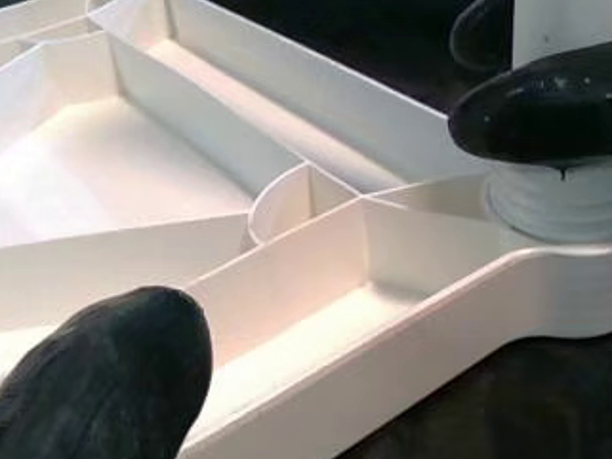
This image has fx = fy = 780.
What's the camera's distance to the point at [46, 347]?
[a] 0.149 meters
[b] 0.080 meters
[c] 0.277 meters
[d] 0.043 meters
[b] 0.080 meters

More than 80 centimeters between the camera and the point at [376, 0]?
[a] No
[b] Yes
[a] No

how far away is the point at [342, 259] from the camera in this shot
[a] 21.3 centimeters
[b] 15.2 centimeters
[a] 21.3 centimeters

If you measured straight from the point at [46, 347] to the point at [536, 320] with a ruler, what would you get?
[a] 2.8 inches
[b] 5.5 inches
[b] 5.5 inches

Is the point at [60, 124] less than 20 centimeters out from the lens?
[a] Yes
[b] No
[b] No

